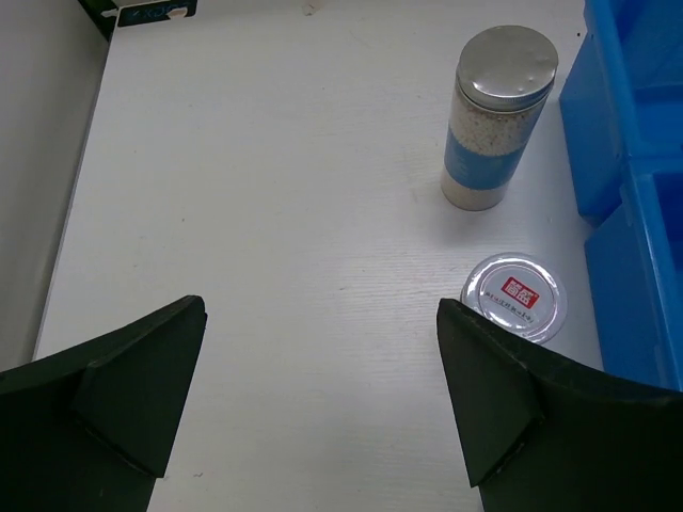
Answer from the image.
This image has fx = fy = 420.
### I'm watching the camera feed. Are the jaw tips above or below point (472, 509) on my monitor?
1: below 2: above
2

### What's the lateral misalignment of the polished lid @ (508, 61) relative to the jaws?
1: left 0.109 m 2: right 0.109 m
2

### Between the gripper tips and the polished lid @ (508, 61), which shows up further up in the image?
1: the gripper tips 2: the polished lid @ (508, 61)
2

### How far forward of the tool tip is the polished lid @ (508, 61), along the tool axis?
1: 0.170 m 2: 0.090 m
1

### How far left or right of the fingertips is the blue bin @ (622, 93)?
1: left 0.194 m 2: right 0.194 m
2

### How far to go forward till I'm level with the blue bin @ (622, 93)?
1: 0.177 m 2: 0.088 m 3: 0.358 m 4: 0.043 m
1

